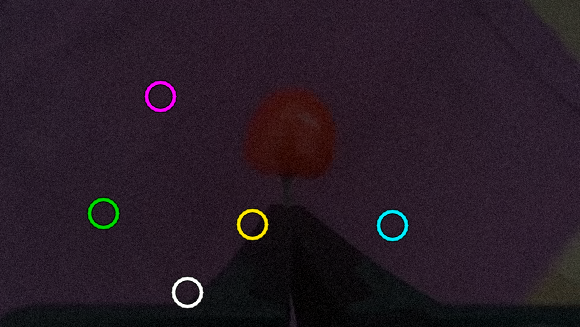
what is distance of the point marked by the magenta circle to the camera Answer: roughly 11.5cm
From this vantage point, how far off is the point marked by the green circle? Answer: roughly 11.7cm
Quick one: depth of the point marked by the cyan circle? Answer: roughly 14.5cm
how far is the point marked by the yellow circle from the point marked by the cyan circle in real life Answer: roughly 5.1cm
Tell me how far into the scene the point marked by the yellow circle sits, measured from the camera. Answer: roughly 13.1cm
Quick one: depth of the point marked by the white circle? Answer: roughly 13.0cm
